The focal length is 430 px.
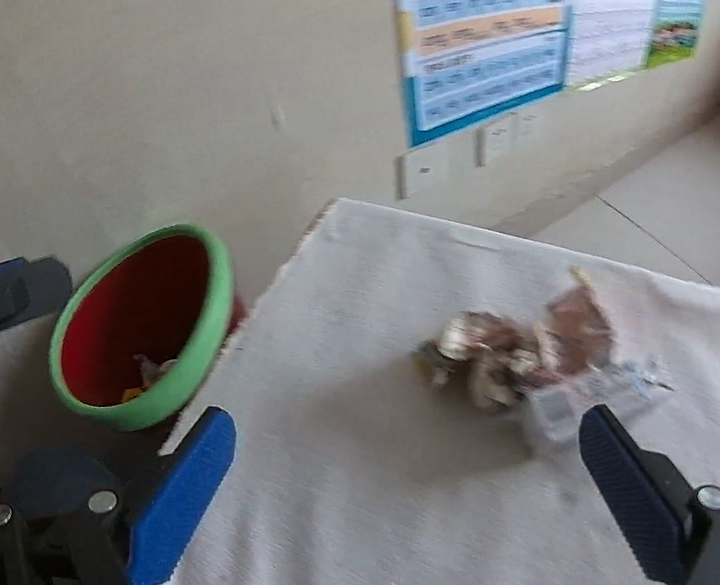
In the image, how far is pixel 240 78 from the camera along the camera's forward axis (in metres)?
0.44

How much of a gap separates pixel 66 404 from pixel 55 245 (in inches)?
8.08

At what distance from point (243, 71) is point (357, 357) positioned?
0.34 m

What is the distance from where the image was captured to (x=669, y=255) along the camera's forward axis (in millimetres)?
905

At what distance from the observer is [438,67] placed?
1.845 ft

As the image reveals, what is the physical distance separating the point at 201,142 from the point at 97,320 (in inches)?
10.09

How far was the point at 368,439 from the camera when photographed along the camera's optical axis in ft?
1.04

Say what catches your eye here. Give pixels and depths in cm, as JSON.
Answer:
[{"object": "bin", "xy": [134, 334], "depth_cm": 52.2}, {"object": "white-clothed table", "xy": [411, 548], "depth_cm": 26.0}, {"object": "poster", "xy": [487, 29], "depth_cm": 55.1}]

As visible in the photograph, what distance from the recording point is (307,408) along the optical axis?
1.117ft

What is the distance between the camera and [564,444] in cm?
28.4

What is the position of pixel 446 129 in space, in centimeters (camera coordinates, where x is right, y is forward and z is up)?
(13.9, 65.5, 27.0)

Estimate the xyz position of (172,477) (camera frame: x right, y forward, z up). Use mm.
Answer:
(-42, 80, -40)

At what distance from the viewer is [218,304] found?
37.1 centimetres

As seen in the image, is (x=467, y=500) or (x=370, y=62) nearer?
(x=467, y=500)

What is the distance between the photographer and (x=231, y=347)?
38.5cm

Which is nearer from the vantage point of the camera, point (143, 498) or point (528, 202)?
point (143, 498)

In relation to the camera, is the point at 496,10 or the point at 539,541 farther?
the point at 496,10

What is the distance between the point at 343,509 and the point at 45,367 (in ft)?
1.70
